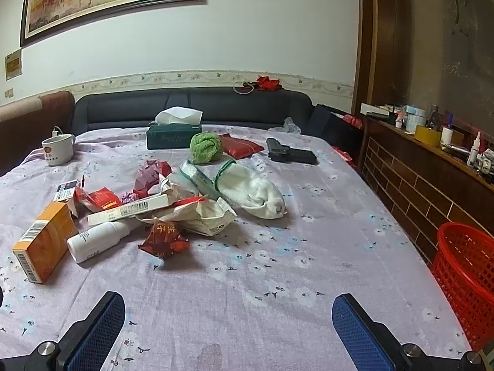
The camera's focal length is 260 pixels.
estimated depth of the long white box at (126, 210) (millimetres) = 289
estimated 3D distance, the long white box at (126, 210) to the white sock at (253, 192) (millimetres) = 166
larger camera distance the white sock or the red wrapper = white sock
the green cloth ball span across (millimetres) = 71
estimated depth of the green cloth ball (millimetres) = 525
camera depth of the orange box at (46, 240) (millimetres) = 234
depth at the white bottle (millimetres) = 266
